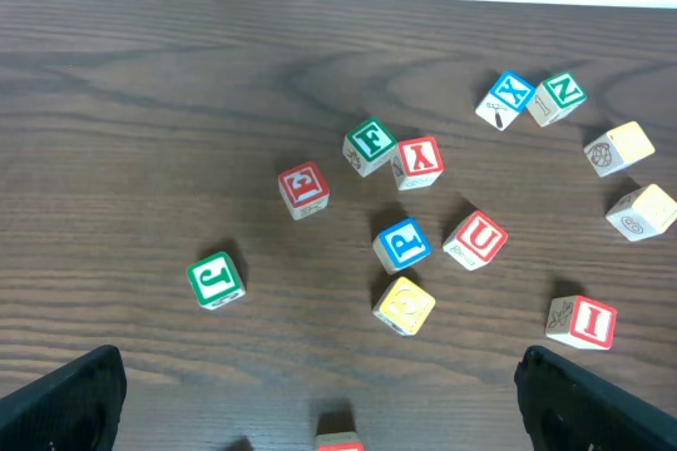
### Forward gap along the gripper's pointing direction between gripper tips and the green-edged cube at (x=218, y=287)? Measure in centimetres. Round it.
16 centimetres.

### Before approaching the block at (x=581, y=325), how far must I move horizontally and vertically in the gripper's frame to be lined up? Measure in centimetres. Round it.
Aligning the claw with the block at (x=581, y=325) in the gripper's own frame takes 19 centimetres right and 12 centimetres down.

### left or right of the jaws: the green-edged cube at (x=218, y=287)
Left!

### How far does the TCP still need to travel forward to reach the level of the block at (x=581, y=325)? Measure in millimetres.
About 154 millimetres, forward only.

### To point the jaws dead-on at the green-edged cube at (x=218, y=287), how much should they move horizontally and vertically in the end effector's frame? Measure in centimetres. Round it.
Move the gripper 7 centimetres left and 9 centimetres down.

